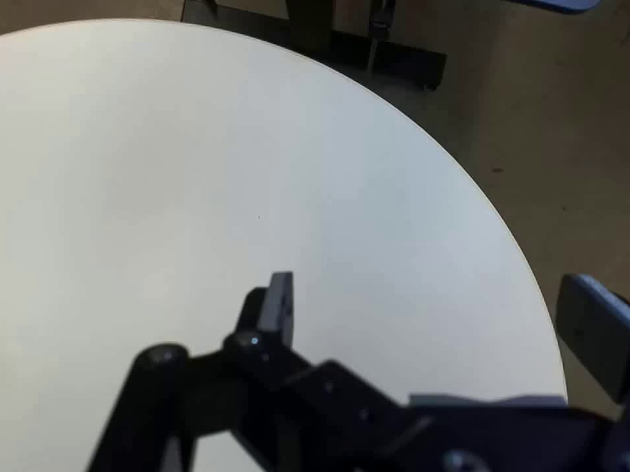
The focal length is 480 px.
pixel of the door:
can't see any door
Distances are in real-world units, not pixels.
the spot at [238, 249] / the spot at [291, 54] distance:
8 inches
